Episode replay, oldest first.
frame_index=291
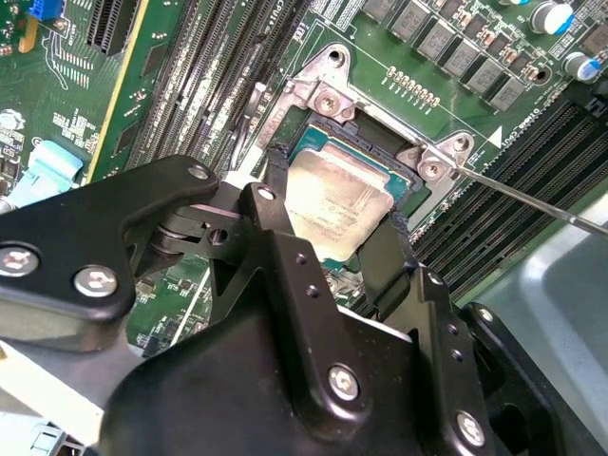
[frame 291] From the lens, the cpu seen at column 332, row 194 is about 14.3 centimetres away.
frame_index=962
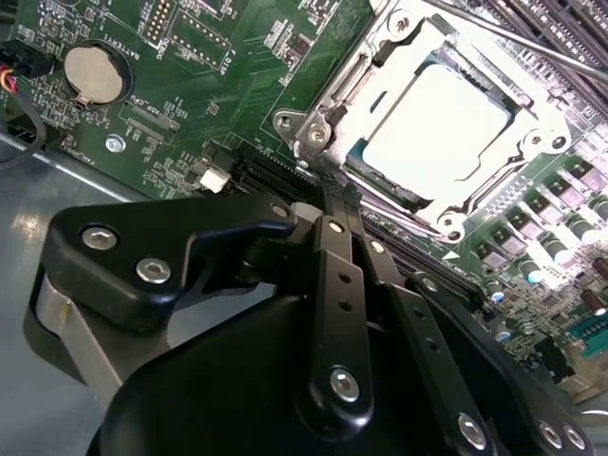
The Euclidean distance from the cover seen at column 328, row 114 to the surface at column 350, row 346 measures 9.3 centimetres.
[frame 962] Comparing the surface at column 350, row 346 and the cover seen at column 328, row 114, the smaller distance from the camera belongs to the surface at column 350, row 346.
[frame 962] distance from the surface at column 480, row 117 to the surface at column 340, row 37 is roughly 5.8 centimetres
